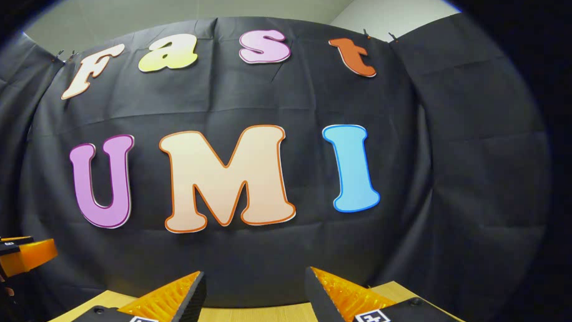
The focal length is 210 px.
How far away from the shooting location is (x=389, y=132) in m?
0.68

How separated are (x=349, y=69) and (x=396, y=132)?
0.36m

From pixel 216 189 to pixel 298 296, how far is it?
0.44 m

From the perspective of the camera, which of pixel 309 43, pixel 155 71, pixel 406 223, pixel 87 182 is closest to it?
pixel 87 182

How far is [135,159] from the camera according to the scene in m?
0.45

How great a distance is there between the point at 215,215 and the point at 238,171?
14.4 centimetres

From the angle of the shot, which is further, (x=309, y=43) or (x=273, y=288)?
(x=309, y=43)

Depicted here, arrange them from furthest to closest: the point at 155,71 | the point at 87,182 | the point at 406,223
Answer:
1. the point at 406,223
2. the point at 155,71
3. the point at 87,182

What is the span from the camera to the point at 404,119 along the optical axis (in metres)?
0.73

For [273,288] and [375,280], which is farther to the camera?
[375,280]

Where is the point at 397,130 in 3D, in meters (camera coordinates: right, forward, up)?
(0.444, 0.696, 0.145)

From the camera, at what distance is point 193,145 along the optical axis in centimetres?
50.2

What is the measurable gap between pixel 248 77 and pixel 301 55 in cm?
27.9

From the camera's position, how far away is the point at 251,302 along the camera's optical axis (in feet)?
1.47

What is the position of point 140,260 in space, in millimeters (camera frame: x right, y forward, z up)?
(-413, 393, -319)

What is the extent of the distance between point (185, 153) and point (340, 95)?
1.879 feet

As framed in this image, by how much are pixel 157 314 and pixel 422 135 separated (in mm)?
973

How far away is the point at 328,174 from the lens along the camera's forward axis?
0.57 meters

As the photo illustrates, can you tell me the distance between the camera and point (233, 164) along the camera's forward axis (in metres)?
0.51

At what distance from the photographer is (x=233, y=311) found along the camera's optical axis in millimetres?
419

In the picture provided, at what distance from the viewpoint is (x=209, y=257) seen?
0.44 metres

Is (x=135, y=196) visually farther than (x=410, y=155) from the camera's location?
No

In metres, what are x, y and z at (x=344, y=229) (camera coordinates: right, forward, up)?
(0.179, 0.540, -0.220)
